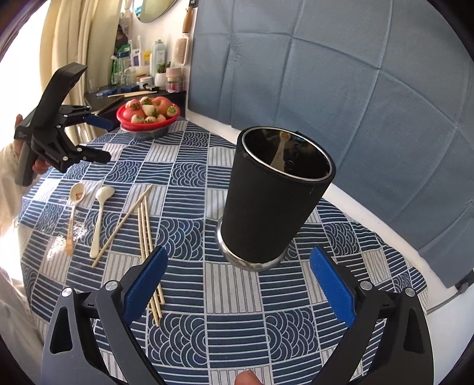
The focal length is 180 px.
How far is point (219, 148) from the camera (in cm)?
44.3
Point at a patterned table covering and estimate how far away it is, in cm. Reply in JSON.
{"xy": [229, 320], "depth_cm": 18.8}
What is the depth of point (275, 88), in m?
0.387
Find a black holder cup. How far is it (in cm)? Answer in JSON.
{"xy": [282, 174], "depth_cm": 14.0}
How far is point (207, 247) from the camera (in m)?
0.258
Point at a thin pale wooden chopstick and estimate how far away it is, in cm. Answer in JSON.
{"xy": [139, 201], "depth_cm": 28.8}
